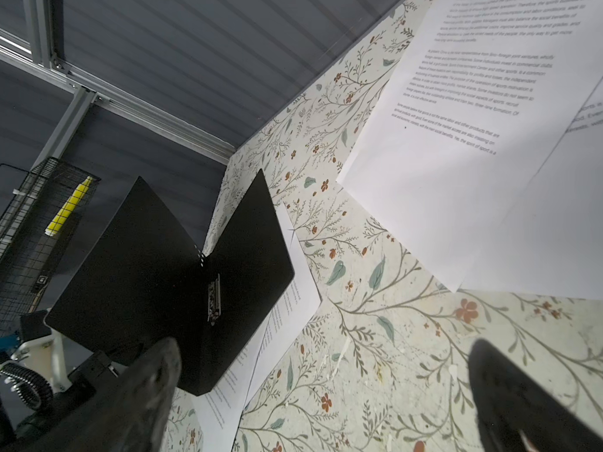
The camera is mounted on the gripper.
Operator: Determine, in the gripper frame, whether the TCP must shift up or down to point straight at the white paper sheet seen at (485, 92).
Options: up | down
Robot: up
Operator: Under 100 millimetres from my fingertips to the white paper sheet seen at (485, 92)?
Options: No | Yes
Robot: No
